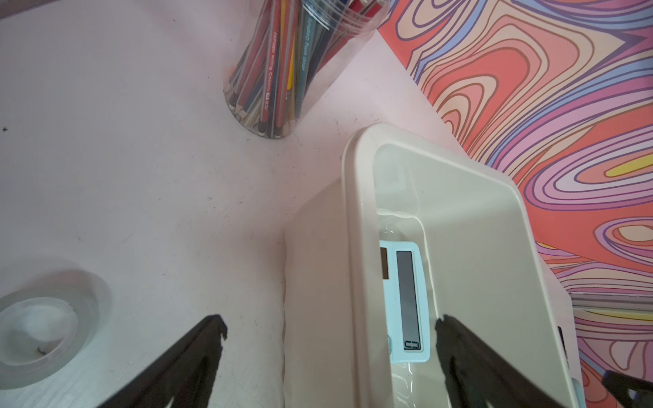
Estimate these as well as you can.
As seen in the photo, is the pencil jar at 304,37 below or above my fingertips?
above
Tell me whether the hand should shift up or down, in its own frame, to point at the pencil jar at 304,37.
up
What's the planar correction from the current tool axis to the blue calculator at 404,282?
right by 0.081 meters; down by 0.092 meters
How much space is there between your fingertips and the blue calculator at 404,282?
0.167 meters
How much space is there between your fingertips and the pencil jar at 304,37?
0.166 meters
